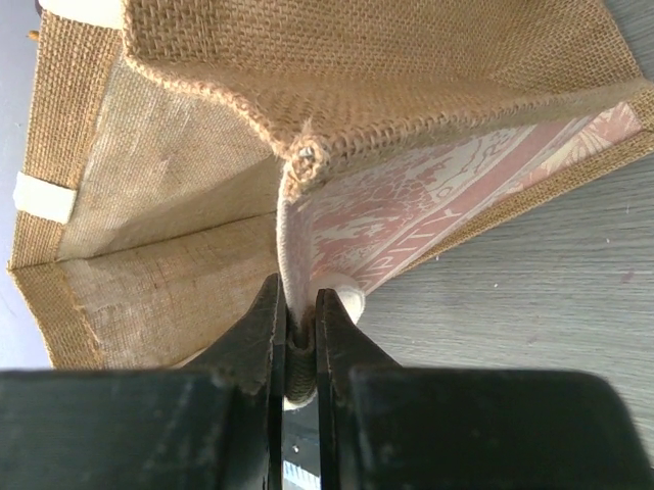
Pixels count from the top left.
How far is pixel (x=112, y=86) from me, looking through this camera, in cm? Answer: 21.3
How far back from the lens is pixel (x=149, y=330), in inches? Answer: 13.2
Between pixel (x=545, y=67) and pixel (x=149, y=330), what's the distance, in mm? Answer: 314
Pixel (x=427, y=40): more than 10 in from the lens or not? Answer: no
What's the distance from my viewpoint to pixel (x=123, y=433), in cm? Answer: 3.1
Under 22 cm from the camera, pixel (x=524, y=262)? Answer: no
